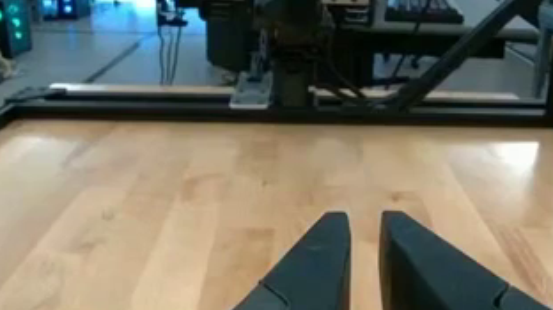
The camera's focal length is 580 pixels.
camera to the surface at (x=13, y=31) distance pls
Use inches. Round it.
~159 in

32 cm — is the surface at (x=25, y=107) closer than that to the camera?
no

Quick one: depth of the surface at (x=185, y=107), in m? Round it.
~0.76 m

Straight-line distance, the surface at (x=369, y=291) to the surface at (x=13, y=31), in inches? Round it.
~166 in

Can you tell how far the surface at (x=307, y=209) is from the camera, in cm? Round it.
~52 cm

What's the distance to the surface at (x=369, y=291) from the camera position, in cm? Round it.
~40 cm

